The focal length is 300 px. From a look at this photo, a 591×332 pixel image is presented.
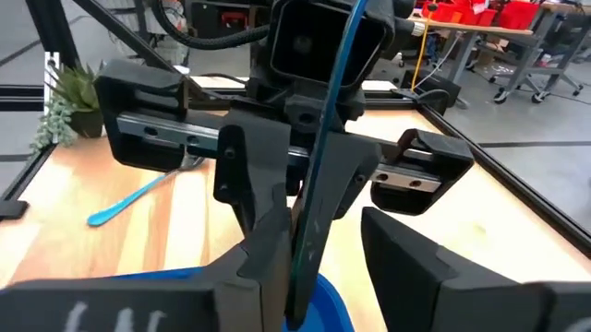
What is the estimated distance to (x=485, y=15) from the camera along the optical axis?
2501 millimetres

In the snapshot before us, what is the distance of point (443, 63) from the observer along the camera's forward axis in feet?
10.864

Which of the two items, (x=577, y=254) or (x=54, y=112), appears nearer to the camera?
(x=577, y=254)

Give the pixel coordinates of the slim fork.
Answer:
(332, 94)

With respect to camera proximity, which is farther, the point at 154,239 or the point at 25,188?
the point at 25,188

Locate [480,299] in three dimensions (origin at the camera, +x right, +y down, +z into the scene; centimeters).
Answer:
(2.9, 2.1, 4.6)

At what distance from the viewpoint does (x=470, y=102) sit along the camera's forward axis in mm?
3126

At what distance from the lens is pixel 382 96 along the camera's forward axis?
73.7 cm

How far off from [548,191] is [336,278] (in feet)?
7.678

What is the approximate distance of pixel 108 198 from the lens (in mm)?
386

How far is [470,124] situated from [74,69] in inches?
116.15

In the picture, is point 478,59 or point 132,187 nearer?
point 132,187

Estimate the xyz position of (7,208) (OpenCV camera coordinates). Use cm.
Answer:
(-34.1, 4.9, 34.9)

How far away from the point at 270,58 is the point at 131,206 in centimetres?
32.3

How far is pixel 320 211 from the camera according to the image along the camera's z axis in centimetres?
12.2

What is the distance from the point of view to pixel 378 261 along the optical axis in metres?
0.088

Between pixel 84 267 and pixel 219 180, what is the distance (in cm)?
26.1

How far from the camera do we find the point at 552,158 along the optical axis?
7.701 ft
